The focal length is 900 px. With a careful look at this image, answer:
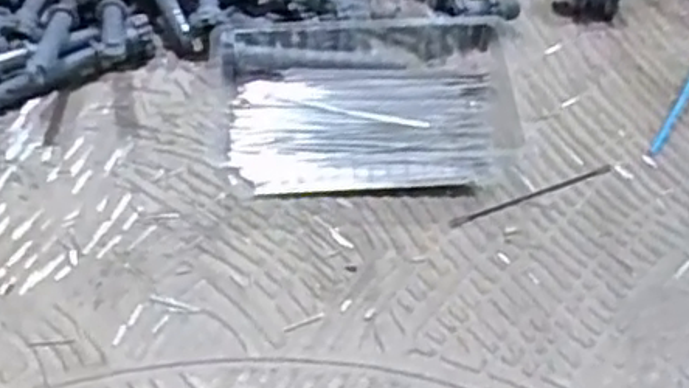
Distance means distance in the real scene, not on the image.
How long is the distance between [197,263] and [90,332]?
0.054 m

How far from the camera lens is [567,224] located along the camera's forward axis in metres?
0.406

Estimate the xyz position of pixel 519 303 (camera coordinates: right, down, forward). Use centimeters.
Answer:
(7.2, 4.5, 37.6)

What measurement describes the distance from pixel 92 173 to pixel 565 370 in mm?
230

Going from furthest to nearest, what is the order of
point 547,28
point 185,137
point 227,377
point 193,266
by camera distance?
point 547,28 > point 185,137 > point 193,266 > point 227,377

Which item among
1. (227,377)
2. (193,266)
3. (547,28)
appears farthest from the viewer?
(547,28)

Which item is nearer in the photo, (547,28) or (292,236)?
(292,236)

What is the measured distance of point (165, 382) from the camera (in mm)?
350

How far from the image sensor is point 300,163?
430mm

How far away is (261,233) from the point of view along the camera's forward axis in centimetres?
40.1

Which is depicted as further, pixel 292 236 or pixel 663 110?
pixel 663 110

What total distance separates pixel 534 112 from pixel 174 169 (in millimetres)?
178

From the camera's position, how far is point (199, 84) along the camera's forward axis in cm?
46.6

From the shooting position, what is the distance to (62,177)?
0.420 m

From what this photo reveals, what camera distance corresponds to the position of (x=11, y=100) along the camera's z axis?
450mm

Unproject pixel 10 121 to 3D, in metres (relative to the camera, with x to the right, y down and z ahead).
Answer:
(-0.167, -0.036, 0.449)

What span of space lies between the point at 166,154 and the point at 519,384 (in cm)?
19.6

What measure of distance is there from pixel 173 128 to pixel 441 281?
0.156 m

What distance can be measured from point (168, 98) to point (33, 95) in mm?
68

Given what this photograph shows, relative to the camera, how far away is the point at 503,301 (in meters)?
0.377

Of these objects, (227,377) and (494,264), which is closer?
(227,377)

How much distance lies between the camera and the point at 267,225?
0.404m

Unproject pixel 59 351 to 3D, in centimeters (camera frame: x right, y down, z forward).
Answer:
(-11.4, 6.3, 35.9)
